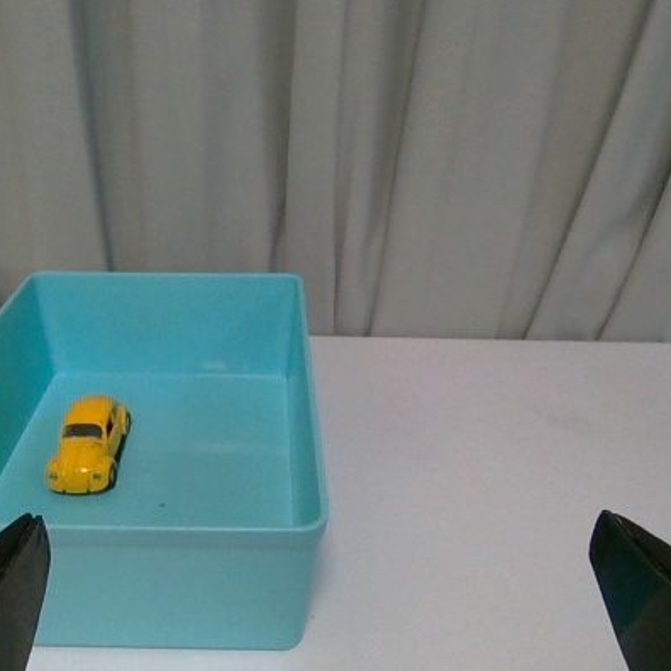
Tell me the distance between the camera and the toy.
1. 0.221 m 2. 0.104 m 3. 0.473 m

3

the toy, width
1. 0.065 m 2. 0.043 m

2

